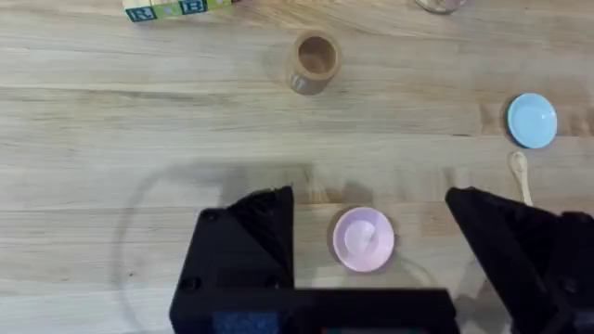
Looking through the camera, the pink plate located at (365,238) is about 16.9 inches away.
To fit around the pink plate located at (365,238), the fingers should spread 3.2 inches.
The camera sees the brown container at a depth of 16.6 inches.
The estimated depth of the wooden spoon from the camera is 18.8 inches.
